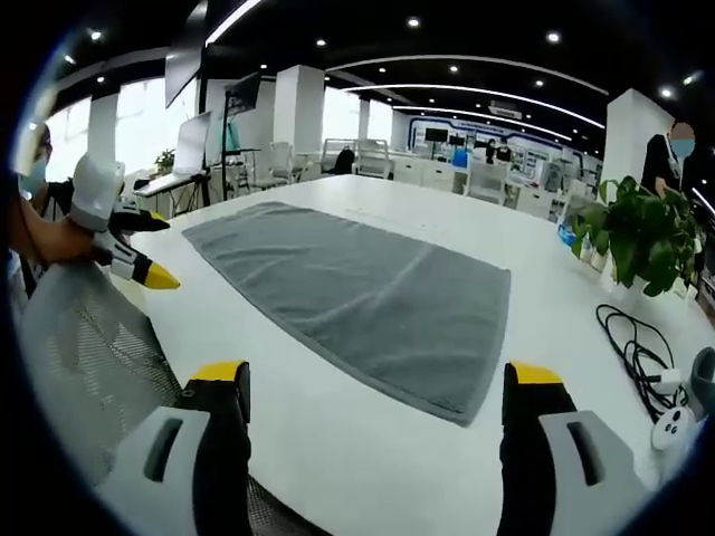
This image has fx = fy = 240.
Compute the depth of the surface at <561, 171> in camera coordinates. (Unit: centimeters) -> 235.3 centimeters
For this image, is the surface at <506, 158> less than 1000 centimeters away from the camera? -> Yes
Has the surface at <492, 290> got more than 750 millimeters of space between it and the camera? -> No
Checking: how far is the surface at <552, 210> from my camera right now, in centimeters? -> 200.7 centimeters
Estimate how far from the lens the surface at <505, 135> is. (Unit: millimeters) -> 5331 millimeters
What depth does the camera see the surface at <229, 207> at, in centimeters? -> 68.4 centimeters
